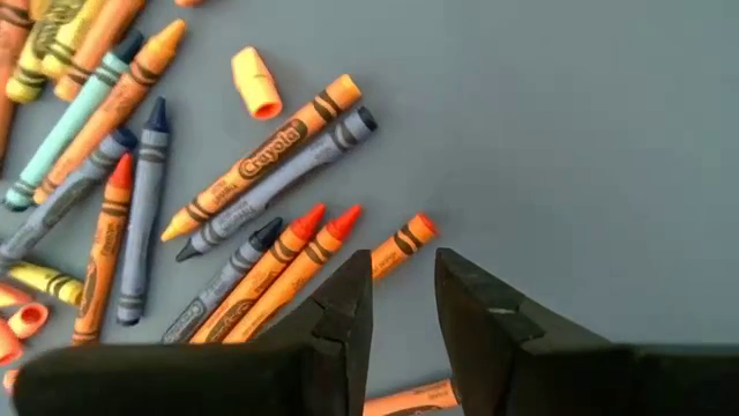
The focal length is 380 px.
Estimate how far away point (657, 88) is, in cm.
10.4
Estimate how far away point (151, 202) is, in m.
0.140
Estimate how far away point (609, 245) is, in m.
0.113
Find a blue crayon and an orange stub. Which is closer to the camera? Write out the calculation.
Blue crayon: at (155, 136), depth ~ 13.4 cm
Orange stub: at (27, 321), depth ~ 15.7 cm
Comparison: 13.4 < 15.7
Closer to the camera: blue crayon
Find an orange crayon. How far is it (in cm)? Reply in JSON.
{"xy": [340, 96], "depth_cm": 11.7}
